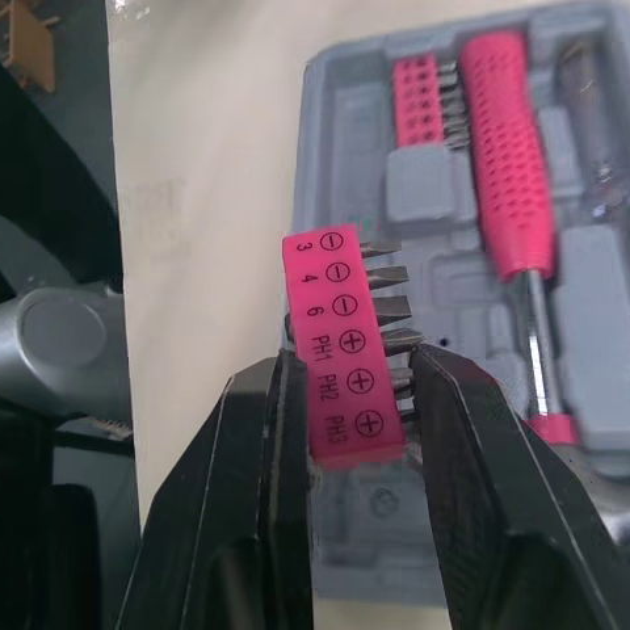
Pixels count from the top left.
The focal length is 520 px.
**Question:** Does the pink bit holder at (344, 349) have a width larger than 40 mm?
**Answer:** nope

